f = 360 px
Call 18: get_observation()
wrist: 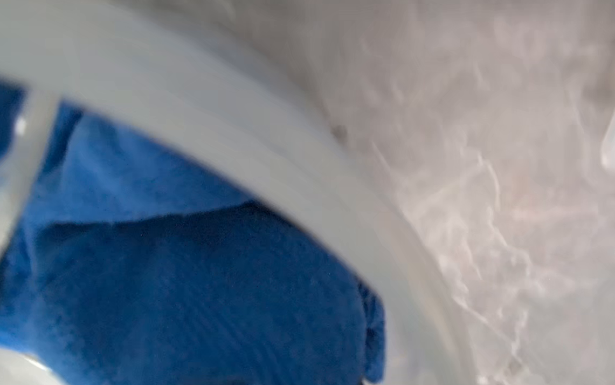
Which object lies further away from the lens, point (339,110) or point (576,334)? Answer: point (576,334)
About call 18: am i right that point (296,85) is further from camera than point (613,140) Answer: no
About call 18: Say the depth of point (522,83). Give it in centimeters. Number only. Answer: 12.5
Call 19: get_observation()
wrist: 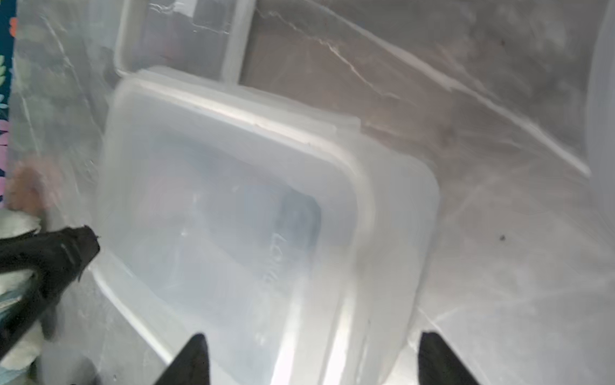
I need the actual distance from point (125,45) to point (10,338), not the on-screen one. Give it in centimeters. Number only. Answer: 29.0
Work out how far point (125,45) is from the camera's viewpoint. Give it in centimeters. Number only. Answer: 34.6
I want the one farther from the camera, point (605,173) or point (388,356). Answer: point (388,356)
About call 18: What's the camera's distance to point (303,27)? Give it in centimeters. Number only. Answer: 10.8
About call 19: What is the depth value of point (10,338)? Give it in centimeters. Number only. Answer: 13.9
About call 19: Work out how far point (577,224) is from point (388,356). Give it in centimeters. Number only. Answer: 10.2
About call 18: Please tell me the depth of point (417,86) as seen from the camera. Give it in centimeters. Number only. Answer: 12.1
